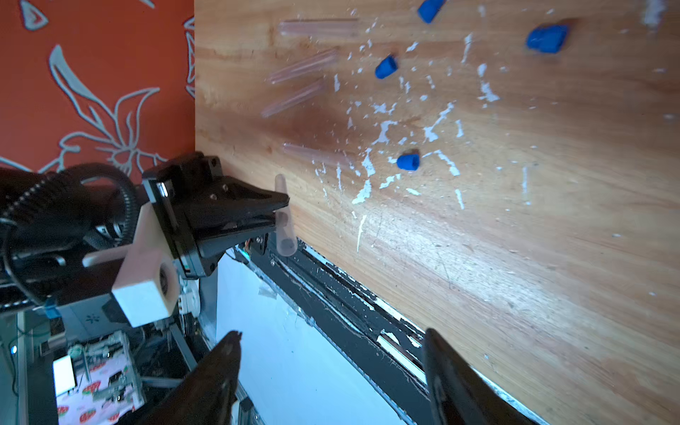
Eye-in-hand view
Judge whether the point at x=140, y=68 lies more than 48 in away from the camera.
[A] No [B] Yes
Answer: [A]
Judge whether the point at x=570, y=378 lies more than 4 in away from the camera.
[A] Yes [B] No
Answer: [A]
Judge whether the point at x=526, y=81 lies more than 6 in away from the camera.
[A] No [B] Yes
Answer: [B]
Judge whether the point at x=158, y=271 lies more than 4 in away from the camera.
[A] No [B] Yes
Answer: [B]
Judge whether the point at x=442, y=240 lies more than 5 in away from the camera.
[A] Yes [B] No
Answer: [A]
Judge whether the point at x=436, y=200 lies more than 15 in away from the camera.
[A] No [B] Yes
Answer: [A]
